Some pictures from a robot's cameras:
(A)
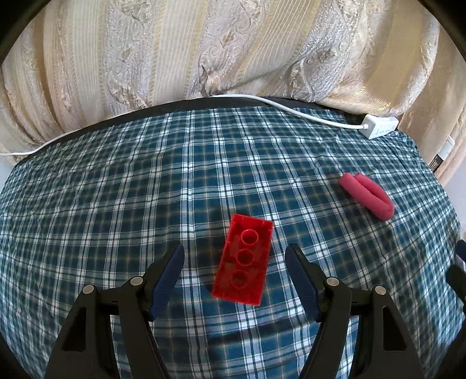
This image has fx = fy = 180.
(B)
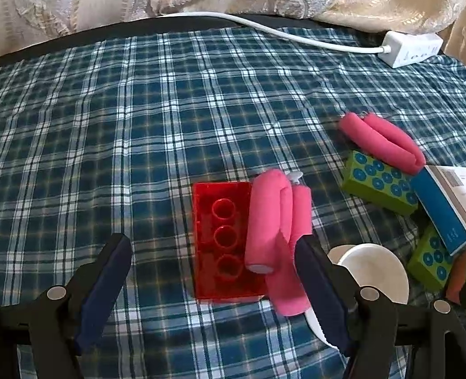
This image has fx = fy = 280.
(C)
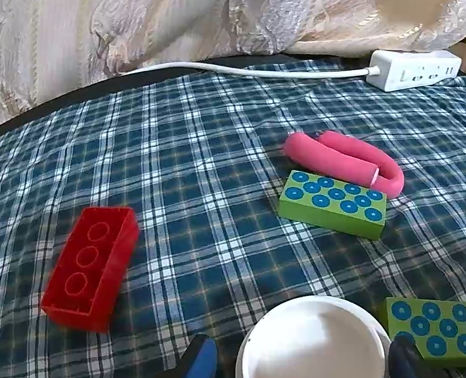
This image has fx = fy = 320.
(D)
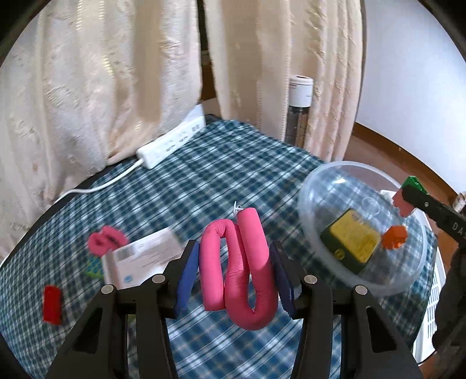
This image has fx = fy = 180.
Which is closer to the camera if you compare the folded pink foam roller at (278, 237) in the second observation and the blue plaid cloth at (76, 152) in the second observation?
folded pink foam roller

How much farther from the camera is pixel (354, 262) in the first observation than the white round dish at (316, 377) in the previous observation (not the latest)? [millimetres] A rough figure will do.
44

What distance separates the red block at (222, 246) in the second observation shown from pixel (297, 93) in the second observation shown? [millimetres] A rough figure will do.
171

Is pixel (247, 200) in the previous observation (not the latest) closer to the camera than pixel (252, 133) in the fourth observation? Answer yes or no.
yes

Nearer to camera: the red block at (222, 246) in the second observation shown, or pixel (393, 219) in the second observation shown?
red block at (222, 246) in the second observation shown

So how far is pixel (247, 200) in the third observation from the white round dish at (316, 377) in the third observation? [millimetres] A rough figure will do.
121

